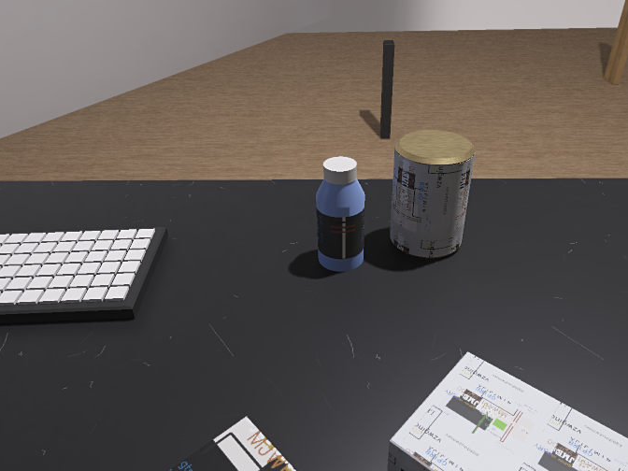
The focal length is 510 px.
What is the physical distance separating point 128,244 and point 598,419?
0.437m

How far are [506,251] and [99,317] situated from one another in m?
0.391

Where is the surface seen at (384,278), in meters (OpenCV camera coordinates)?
(0.068, 0.040, 0.483)

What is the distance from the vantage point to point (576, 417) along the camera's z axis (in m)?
0.268

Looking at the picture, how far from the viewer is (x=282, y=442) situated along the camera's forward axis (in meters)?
0.342

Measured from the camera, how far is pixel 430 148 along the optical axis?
18.24 inches

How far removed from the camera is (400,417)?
1.163 ft

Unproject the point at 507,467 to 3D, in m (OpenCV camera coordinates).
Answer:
(0.095, 0.114, 0.246)

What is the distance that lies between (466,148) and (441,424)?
0.897ft

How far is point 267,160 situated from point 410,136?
1.966m

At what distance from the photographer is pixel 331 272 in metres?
0.494

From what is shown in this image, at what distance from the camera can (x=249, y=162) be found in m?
2.400

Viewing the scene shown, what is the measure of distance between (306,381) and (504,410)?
15.6 centimetres

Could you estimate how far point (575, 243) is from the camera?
0.518 m

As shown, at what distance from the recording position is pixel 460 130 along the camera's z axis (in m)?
2.630

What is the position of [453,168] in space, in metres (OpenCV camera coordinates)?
(0.124, -0.059, 0.447)

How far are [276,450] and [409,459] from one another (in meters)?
0.068

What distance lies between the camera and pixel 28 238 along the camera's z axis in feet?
1.749
